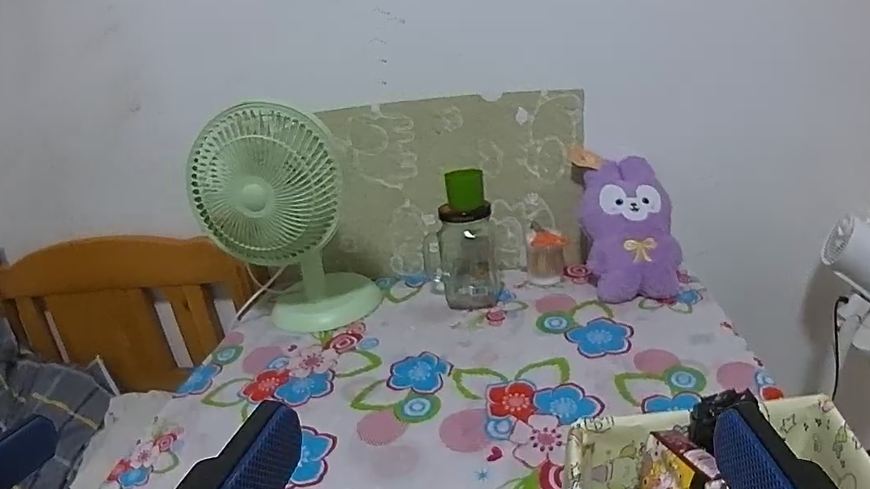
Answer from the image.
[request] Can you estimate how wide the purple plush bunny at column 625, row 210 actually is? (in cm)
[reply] My estimate is 11.9 centimeters.
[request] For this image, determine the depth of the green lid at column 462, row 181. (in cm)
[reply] About 64.5 centimeters from the camera.
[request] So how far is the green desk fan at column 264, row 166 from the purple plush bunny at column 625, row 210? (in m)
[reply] Somewhere around 0.477 meters.
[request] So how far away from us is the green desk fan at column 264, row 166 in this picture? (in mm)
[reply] Roughly 530 millimeters from the viewpoint.
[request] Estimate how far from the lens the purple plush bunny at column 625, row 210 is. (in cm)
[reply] Its depth is about 68.6 centimeters.
